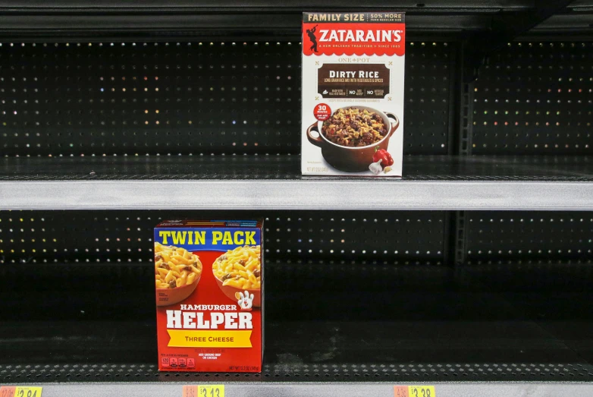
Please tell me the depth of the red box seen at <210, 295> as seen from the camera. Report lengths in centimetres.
81.9 cm
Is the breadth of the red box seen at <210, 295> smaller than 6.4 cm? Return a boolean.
False
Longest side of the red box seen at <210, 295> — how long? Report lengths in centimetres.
18.8 cm
